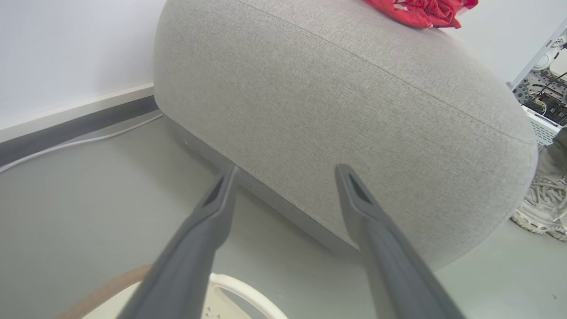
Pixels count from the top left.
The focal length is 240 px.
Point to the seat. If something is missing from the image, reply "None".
(320, 89)
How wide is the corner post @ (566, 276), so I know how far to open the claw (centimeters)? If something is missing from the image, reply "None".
None
